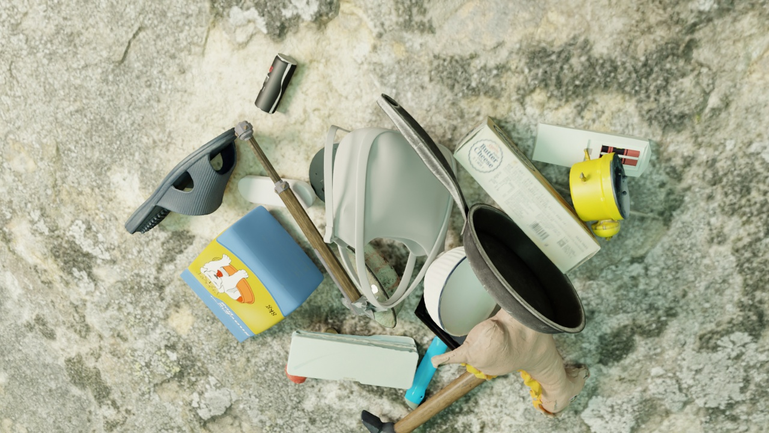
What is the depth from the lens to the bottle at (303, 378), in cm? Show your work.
Edges: (330, 326), (292, 381)
True span parallel to the image plane ≈ 11.0 cm
Apparent span = √((330 − 292)² + (381 − 326)²) = 67 px
Focal length ≈ 550 px
Depth = focal length × true span / apparent span = 550 × 11.0 / 67 = 90.3 cm
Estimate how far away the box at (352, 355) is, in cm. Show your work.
Edges: (289, 348), (417, 363)
True span parallel to the image plane ≈ 19.9 cm
Apparent span = √((417 − 289)² + (363 − 348)²) = 129 px
Depth = focal length × true span / apparent span = 550 × 19.9 / 129 = 84.8 cm
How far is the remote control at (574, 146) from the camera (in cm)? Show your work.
Edges: (534, 143), (649, 160)
True span parallel to the image plane ≈ 15.0 cm
Apparent span = √((649 − 534)² + (160 − 143)²) = 116 px
Depth = focal length × true span / apparent span = 550 × 15.0 / 116 = 71.1 cm
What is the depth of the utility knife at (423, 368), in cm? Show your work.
Edges: (441, 340), (409, 406)
True span parallel to the image plane ≈ 11.6 cm
Apparent span = √((441 − 409)² + (406 − 340)²) = 73 px
Depth = focal length × true span / apparent span = 550 × 11.6 / 73 = 87.4 cm
